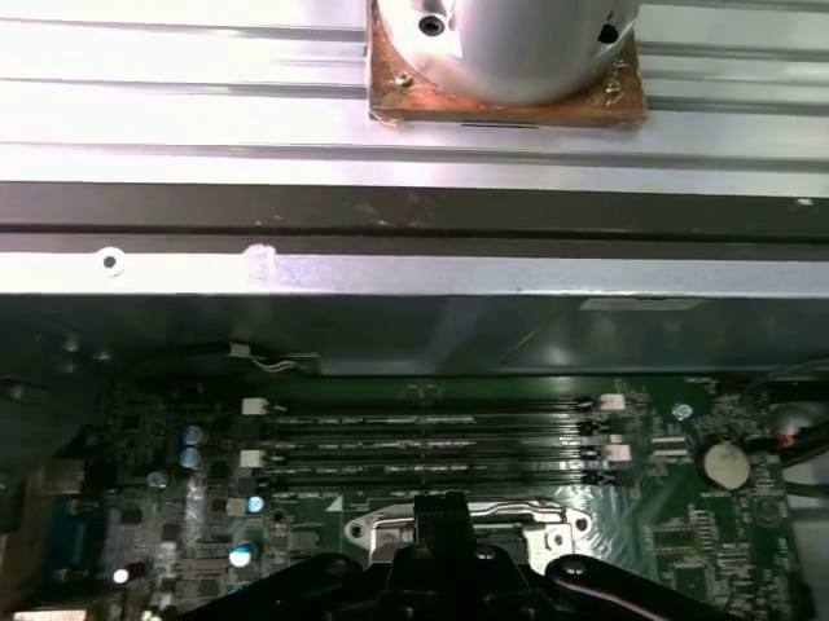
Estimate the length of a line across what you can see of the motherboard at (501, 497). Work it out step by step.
Actual span ≈ 30.2 cm
Opposite edges: (73, 497), (785, 497)
Span in pixels = 785 − 73 = 712 px
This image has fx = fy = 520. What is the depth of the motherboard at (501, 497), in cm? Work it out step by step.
Depth = focal length × actual span / span in pixels = 520 × 30.2 / 712 = 22.1 cm
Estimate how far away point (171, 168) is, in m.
0.267
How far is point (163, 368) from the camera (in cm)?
19.0
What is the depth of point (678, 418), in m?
0.232
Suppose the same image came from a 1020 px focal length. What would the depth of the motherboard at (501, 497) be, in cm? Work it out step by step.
Depth = focal length × actual span / span in pixels = 1020 × 30.2 / 712 = 43.3 cm
